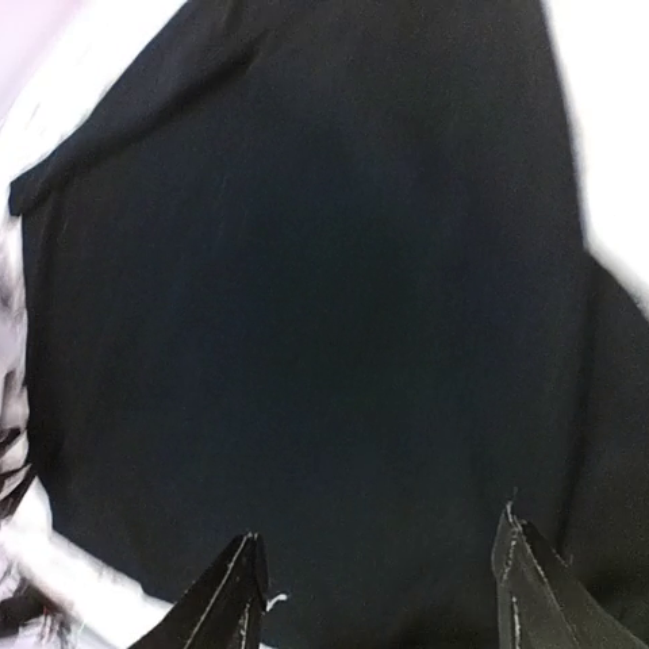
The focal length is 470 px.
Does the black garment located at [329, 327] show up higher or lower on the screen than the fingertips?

Higher

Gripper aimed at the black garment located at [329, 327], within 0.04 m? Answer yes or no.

Yes

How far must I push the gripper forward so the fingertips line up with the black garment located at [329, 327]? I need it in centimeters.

14.0

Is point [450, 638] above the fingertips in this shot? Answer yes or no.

No

